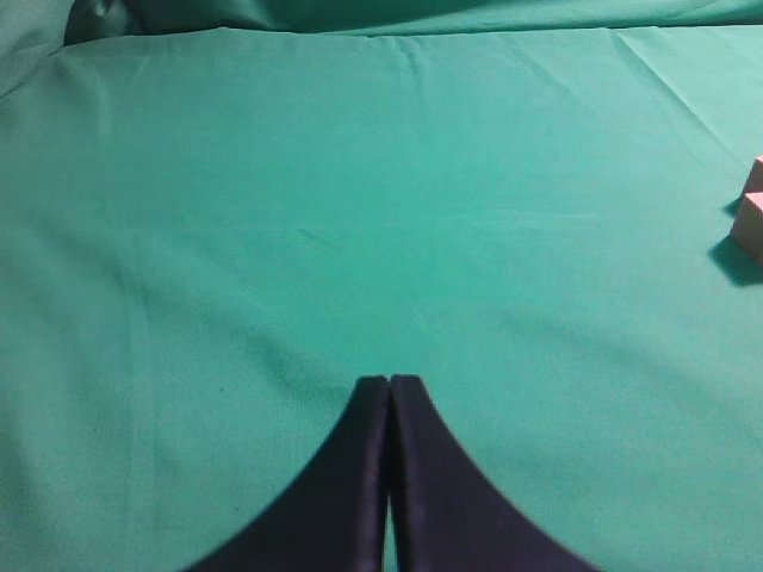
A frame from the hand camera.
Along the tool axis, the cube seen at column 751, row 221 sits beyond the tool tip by 23.1 cm.
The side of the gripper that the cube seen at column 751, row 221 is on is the right.
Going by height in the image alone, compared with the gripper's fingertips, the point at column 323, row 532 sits lower.
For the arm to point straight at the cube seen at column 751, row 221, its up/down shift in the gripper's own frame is 2.6 cm down.
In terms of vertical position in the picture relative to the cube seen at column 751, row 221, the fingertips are further down.
